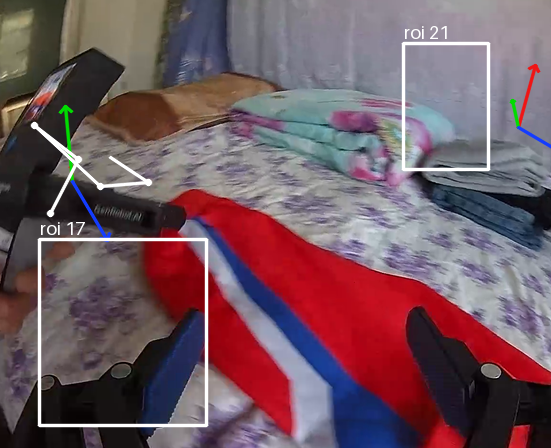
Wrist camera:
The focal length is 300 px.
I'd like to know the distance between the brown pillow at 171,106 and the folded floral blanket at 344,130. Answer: approximately 40.5cm
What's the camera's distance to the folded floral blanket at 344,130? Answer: approximately 51.4cm
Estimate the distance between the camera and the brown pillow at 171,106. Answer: approximately 63.2cm
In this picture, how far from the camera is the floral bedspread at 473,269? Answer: approximately 31.6cm
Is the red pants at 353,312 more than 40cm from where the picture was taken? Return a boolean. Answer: false
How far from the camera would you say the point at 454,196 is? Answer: approximately 45.9cm
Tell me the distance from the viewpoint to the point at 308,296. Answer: approximately 23.4cm
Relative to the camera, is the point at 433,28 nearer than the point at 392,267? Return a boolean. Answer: false
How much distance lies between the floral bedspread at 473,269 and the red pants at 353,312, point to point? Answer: approximately 21.0cm
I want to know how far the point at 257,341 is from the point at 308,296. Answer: approximately 6.2cm
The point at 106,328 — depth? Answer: approximately 19.0cm
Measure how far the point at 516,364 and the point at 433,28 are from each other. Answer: approximately 83.4cm
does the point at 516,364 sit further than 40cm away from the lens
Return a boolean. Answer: false
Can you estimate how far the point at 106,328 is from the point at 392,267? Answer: approximately 29.1cm
